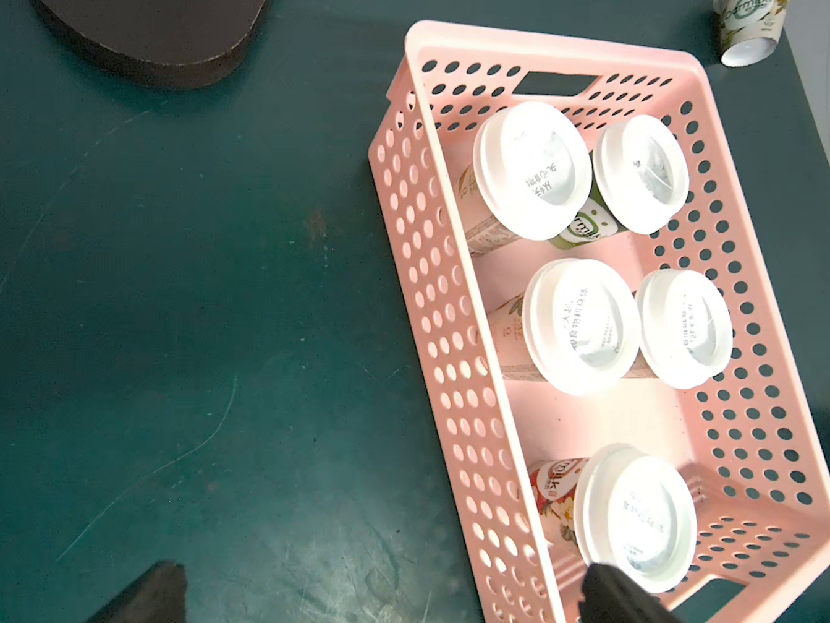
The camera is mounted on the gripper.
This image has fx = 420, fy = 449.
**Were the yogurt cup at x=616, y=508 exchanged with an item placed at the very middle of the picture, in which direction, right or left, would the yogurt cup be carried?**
left

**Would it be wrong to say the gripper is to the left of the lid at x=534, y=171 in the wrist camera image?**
no

